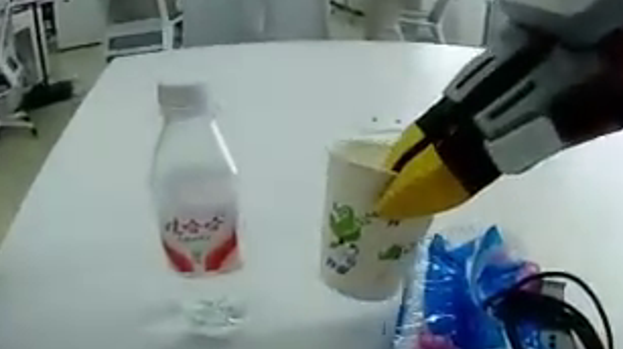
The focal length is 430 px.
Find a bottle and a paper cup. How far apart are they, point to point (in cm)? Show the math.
Bottle: at (193, 173), depth ~ 21.8 cm
Paper cup: at (370, 248), depth ~ 23.3 cm
Offset across the image ~ 10.2 cm
Depth offset = 23.3 - 21.8 = 1.5 cm
Distance = sqrt(offset across the image**2 + depth offset**2) = sqrt(10.2**2 + 1.5**2) = 10.3 cm
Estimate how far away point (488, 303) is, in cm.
28.3
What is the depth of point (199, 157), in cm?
21.8
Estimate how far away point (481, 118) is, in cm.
17.5
